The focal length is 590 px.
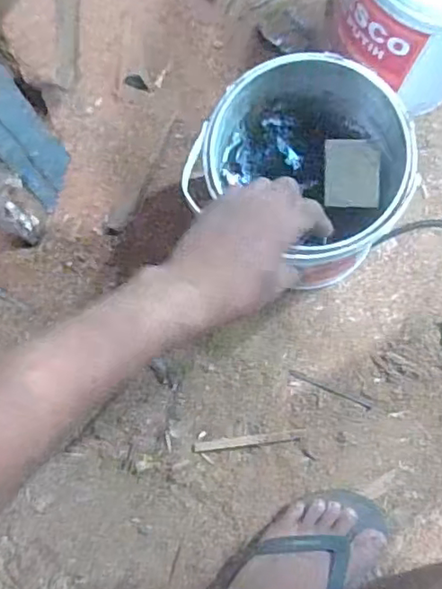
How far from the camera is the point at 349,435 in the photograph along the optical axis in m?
0.651

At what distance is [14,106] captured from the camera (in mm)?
571

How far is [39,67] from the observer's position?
580 mm

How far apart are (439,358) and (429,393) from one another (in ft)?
0.140

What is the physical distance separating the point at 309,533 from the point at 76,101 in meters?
0.525

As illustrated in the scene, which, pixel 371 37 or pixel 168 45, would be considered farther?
pixel 168 45

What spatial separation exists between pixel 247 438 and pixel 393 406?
17.3 centimetres

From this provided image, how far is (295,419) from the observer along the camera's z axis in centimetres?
66.2

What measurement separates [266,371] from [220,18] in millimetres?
421

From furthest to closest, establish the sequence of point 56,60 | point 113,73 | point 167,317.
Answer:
point 113,73, point 56,60, point 167,317

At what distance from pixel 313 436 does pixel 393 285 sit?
203 mm

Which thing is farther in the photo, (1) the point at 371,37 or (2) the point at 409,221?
(2) the point at 409,221

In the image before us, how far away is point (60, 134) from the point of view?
65.7 cm

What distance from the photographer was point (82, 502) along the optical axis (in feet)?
2.252

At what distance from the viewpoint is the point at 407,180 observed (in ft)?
1.651

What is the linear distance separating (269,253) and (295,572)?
362 mm

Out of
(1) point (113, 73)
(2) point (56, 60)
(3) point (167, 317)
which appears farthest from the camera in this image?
(1) point (113, 73)

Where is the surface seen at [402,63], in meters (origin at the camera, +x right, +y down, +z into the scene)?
(0.192, -0.242, 0.617)

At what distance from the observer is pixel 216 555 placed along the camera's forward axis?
0.654m

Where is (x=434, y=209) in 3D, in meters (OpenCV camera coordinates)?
(0.259, -0.102, 0.694)

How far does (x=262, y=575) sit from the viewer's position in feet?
1.929

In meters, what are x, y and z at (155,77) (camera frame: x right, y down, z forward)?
(-0.069, -0.237, 0.673)

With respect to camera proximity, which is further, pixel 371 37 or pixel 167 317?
pixel 371 37
